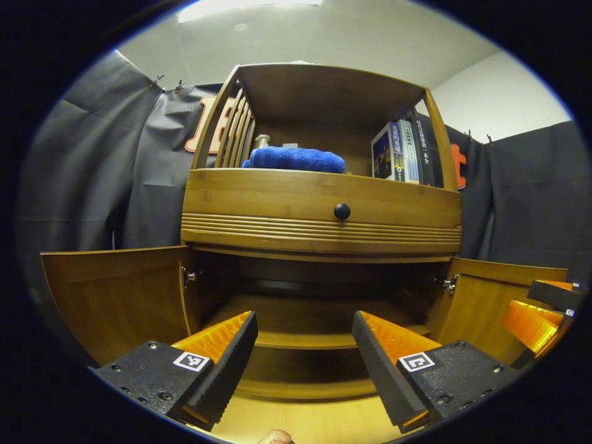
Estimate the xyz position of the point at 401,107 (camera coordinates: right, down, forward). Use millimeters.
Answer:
(354, -453, 500)

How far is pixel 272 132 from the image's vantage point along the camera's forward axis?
28.02 inches

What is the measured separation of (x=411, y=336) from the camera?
0.09 meters

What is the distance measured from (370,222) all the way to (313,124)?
610mm

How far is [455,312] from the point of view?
0.813 ft

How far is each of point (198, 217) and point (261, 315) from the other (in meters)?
0.33

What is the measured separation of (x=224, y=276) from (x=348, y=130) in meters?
0.76

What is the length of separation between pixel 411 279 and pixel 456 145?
2.322 ft

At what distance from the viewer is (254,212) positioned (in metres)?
0.31

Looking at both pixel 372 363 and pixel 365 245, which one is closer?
pixel 372 363

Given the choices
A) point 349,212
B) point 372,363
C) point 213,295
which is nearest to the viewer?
point 372,363

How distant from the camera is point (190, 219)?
0.30 m

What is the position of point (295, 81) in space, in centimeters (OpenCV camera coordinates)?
(-0.9, -49.5, 46.6)

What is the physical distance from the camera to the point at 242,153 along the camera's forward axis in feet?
2.10

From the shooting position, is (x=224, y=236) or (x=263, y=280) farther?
(x=263, y=280)

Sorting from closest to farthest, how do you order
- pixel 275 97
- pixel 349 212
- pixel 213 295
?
pixel 349 212
pixel 213 295
pixel 275 97

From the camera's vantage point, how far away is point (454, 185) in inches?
12.33

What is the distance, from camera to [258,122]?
718 mm

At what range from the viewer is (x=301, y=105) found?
1.963ft

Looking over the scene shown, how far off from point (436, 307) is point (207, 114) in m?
1.10

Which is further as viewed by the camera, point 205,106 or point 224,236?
point 205,106

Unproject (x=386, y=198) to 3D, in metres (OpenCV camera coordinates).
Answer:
(0.156, -0.047, 0.314)

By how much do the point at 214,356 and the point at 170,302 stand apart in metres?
0.24
